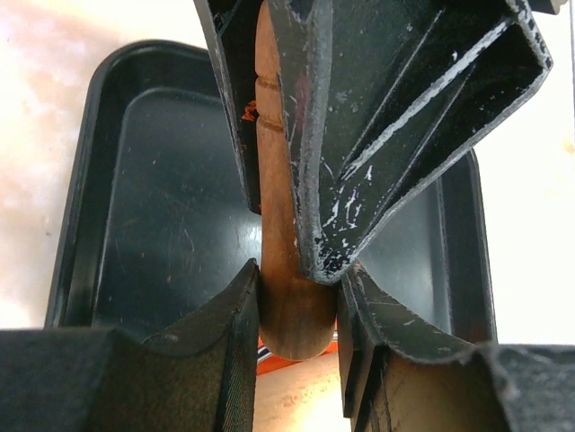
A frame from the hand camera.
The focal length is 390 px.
The surface at x=420, y=138 lies at roughly 10.1 cm from the camera.
Of the surface at x=84, y=26 and the surface at x=81, y=279, the one in front from the camera's view is the surface at x=81, y=279.
By my estimate, the surface at x=13, y=300 is 17.8 cm from the camera.
The range from the camera to the surface at x=522, y=192 is 30.8 cm.
From the lens, the surface at x=206, y=29 is about 10.5 cm away.
In this image, the depth of the surface at x=91, y=314 is roughly 18.2 cm.
The distance of the surface at x=522, y=192 from the surface at x=420, y=138 is about 26.0 cm.
